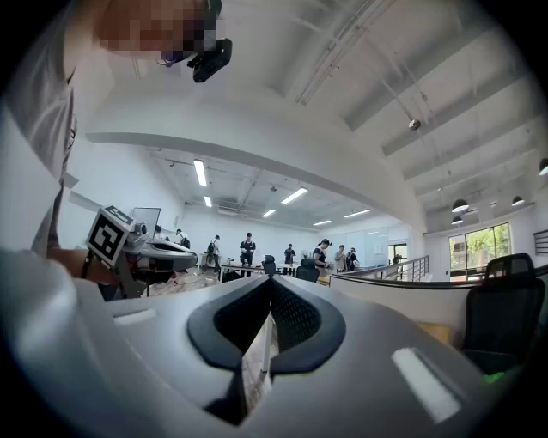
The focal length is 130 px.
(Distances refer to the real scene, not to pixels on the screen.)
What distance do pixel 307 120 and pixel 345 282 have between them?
2213mm

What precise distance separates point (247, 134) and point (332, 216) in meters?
5.876

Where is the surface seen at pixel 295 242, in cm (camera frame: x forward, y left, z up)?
(656.5, -107.9, -121.7)

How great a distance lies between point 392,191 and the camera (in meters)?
2.408

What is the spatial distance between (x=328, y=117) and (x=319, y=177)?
4.772ft

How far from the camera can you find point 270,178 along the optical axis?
4147mm

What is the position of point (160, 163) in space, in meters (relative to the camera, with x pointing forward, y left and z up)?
(2.969, 3.445, 1.648)

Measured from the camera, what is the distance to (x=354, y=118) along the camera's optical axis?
1871mm

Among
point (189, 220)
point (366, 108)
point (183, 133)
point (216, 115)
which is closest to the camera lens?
point (183, 133)

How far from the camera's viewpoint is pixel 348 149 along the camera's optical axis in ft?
6.215

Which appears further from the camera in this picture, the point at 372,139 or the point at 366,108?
the point at 372,139

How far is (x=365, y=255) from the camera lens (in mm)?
4859

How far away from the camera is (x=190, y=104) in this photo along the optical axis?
101.0 cm

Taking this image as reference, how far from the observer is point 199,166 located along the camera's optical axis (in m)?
2.529

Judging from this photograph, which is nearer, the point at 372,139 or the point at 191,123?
the point at 191,123

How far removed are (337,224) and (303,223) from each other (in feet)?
5.550

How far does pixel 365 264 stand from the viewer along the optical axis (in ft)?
15.513

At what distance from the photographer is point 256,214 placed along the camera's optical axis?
19.954 ft

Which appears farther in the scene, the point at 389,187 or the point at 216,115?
the point at 389,187

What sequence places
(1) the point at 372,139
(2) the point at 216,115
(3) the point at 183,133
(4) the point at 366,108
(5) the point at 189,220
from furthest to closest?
1. (5) the point at 189,220
2. (1) the point at 372,139
3. (4) the point at 366,108
4. (2) the point at 216,115
5. (3) the point at 183,133

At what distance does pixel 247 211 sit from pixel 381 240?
6.008m

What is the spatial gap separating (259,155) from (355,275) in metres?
1.964

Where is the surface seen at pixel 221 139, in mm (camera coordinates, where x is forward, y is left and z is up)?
(1097, 519, 778)
